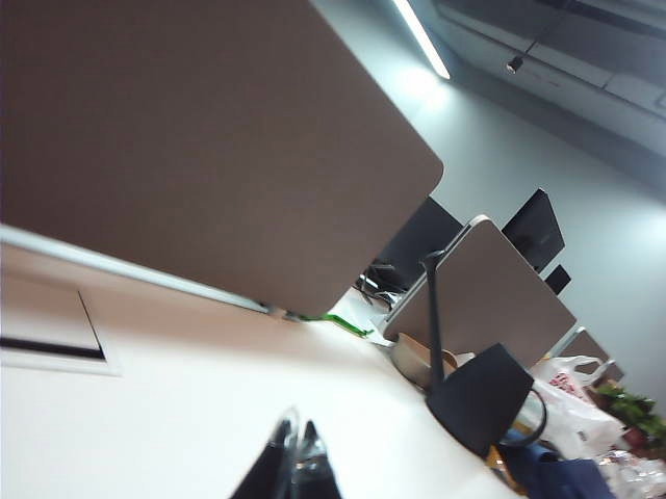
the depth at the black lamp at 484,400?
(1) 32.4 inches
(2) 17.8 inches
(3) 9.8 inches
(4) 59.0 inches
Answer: (1) 32.4 inches
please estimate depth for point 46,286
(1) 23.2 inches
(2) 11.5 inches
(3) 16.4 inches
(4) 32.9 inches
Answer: (3) 16.4 inches
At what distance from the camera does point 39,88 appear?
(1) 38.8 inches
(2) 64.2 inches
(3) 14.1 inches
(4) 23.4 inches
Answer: (3) 14.1 inches
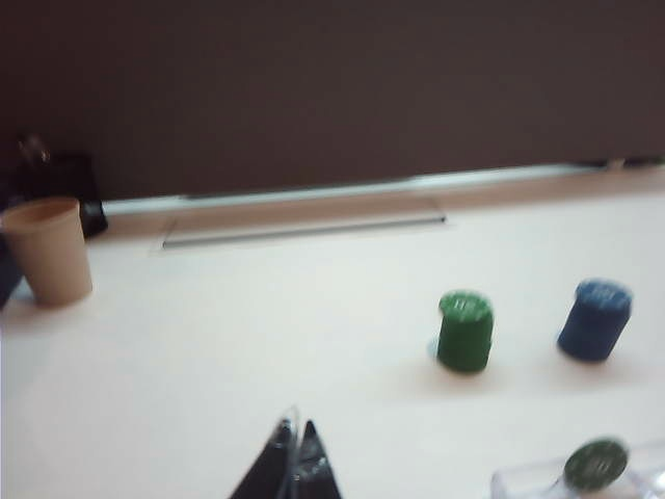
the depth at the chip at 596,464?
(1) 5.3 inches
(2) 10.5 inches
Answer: (2) 10.5 inches
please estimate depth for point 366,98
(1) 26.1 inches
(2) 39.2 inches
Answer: (1) 26.1 inches
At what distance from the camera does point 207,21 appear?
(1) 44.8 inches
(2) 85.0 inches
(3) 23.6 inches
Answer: (3) 23.6 inches
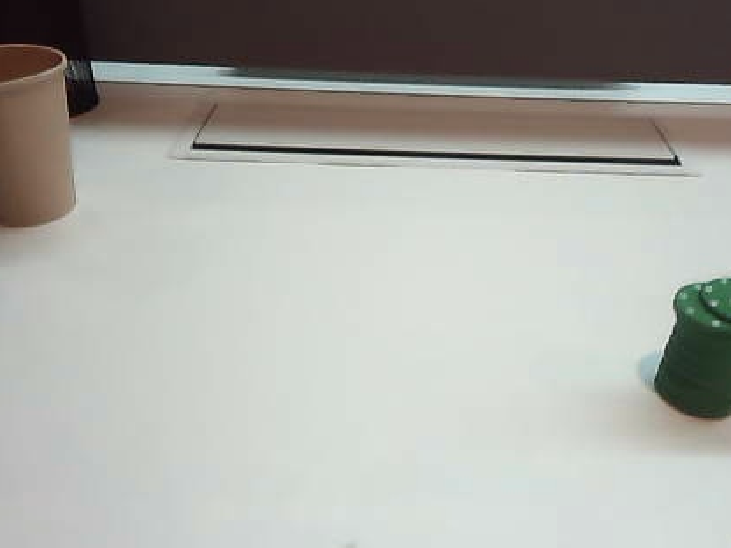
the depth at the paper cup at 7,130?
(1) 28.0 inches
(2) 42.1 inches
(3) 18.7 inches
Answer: (3) 18.7 inches
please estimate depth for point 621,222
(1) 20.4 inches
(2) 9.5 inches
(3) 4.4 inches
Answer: (1) 20.4 inches
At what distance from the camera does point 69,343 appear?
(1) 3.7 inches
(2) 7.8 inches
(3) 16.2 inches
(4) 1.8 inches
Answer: (3) 16.2 inches
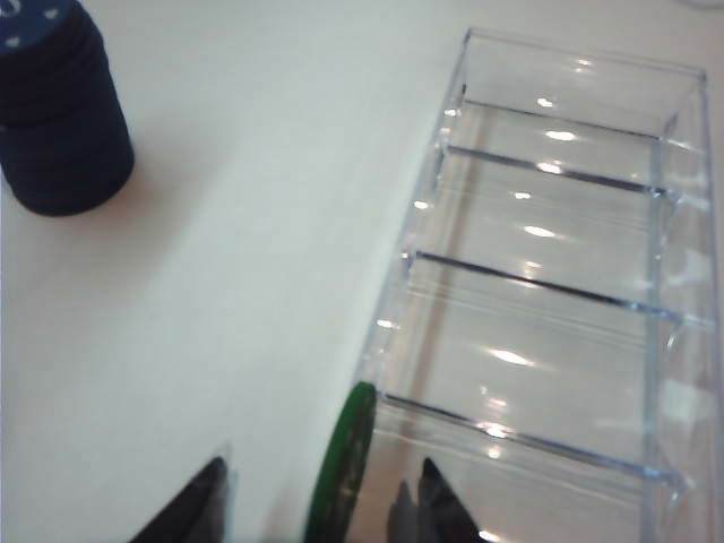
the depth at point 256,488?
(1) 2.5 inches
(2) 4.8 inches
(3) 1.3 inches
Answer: (2) 4.8 inches
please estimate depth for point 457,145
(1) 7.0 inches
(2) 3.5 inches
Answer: (1) 7.0 inches
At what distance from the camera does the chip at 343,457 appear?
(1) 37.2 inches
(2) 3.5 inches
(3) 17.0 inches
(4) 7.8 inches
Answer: (2) 3.5 inches
